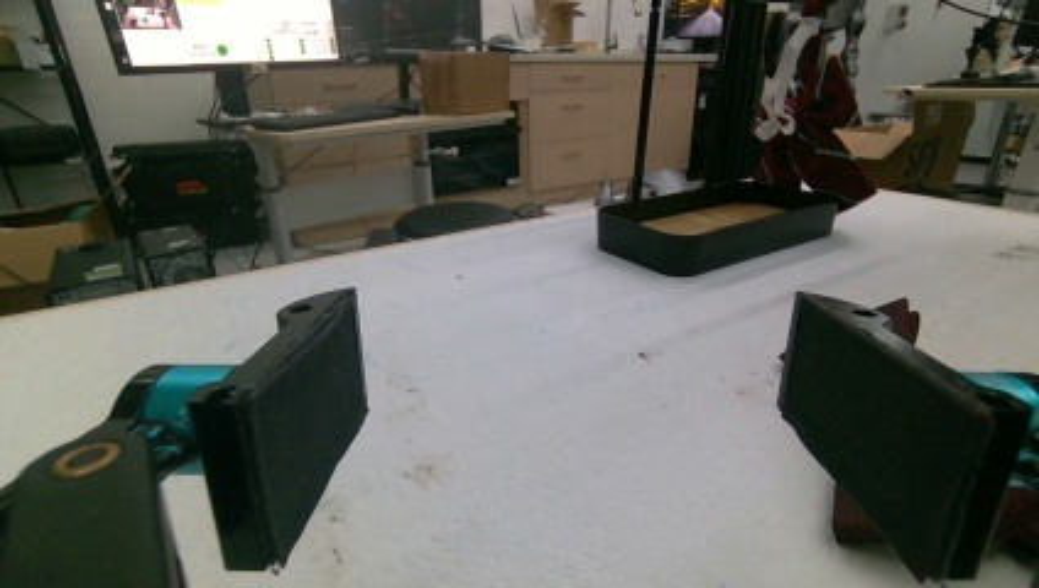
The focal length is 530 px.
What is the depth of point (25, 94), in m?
2.227
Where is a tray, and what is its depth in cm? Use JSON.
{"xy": [711, 236], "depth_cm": 36.3}
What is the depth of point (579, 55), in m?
2.693
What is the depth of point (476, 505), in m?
0.180
